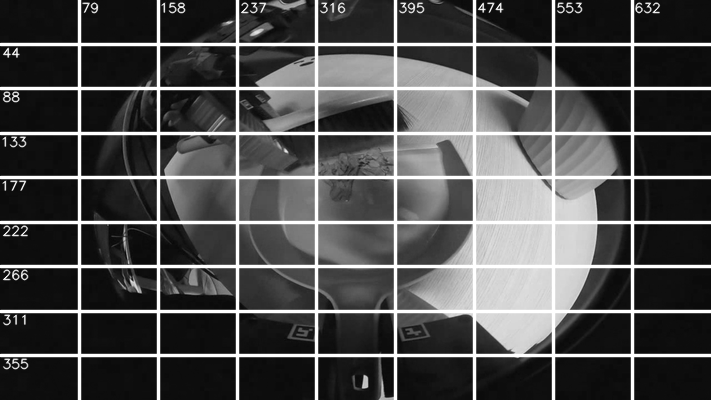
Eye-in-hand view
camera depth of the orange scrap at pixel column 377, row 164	0.17 m
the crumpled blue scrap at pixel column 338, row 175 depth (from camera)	0.18 m
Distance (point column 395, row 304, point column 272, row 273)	0.15 m
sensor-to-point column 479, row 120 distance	0.20 m
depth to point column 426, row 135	0.20 m
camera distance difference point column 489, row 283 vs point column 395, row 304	0.03 m
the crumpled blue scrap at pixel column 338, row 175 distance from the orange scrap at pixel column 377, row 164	0.04 m
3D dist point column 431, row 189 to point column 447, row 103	0.20 m
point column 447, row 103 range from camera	0.22 m
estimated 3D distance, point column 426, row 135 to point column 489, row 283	0.21 m
